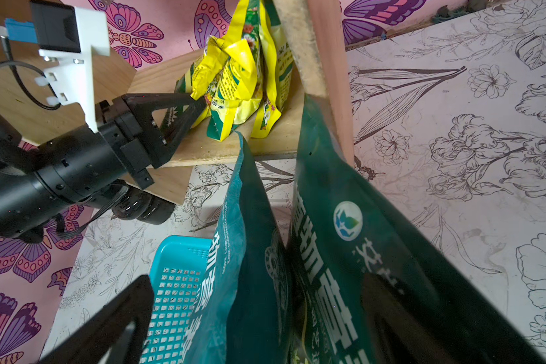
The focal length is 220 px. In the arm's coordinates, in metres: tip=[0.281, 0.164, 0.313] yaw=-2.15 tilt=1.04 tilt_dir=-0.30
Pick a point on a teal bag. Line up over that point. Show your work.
Teal bag: at (239, 330)
Going straight down, the gripper lands at: (308, 292)
Offset right in the image ~ -0.023 m
Offset up in the image ~ -0.016 m
Image right, in the arm's axes = (cos(yaw), sin(yaw)) = (cos(-2.15), sin(-2.15)) = (-0.547, -0.837)
Image up, in the arm's axes = (-sin(yaw), cos(yaw)) = (0.837, -0.547)
Move = offset right * image right + offset up * image up = -0.023 * (-0.547, -0.837) + (-0.016) * (0.837, -0.547) = (-0.001, 0.028) m
New position = tip + move = (0.281, 0.164) + (-0.001, 0.028) = (0.280, 0.192) m
Distance to move = sqrt((-0.001)**2 + 0.028**2) = 0.028 m
Lined up before the move (within 0.02 m)? 0.028 >= 0.02, so no
